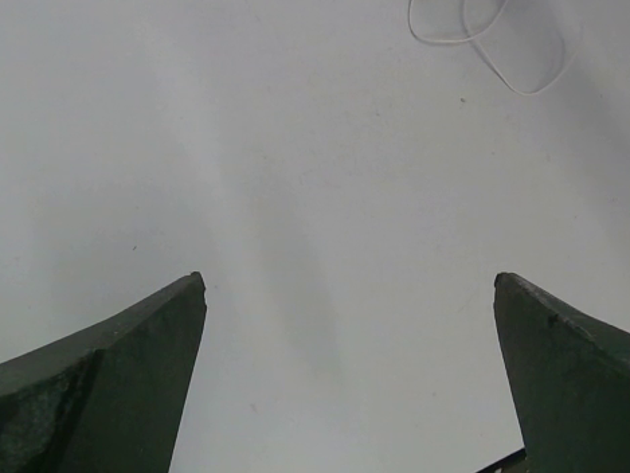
Input: If you stretched a string from the spot at (519, 137) straight to the spot at (439, 7), how long would it be, in mm? No need to be exact.
Output: 120 millimetres.
Input: If you stretched a string from the spot at (589, 405) straight to the spot at (227, 355), how long would it be, in mm? No need to be exact.
Output: 269 millimetres.
Input: If you stretched a string from the spot at (238, 39) straight to the spot at (208, 43), how long would it be, in mm? No need to be exact.
Output: 21 millimetres.
Input: Which is the closer of the two, the spot at (227, 355) or the spot at (439, 7)?
Output: The spot at (227, 355).
Input: please estimate depth for the spot at (519, 137)
Measure in mm. No need to be exact.
Output: 392 millimetres.
Input: What is the depth value of the spot at (414, 370), in mm? No need to be exact.
Output: 350 millimetres.
Input: Quick one: depth of the spot at (208, 43), in mm? No need to be exact.
Output: 367 millimetres.
Input: depth of the spot at (589, 405)
Measure in mm. No need to be exact.
Output: 88 millimetres.
